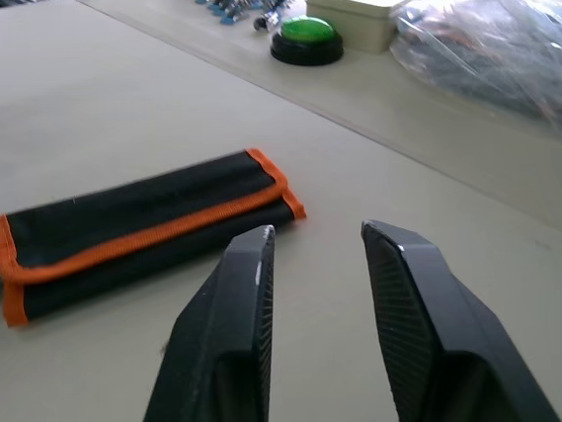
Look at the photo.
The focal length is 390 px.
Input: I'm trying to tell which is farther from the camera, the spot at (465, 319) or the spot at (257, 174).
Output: the spot at (257, 174)
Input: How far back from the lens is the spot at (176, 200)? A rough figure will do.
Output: 23 centimeters
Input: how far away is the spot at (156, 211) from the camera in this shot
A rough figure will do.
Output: 23 centimeters
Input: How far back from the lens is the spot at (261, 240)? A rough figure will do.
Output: 8 centimeters
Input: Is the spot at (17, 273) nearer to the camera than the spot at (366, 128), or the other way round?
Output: the spot at (17, 273)
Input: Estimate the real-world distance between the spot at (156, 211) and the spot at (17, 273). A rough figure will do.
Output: 7 centimeters
